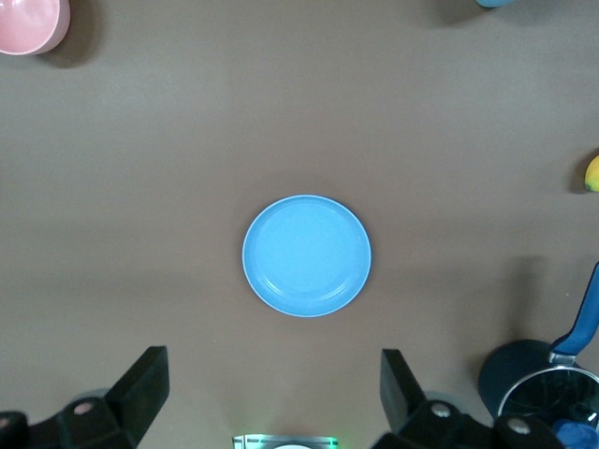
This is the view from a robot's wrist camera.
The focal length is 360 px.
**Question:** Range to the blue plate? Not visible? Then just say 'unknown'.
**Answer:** approximately 22.9 in

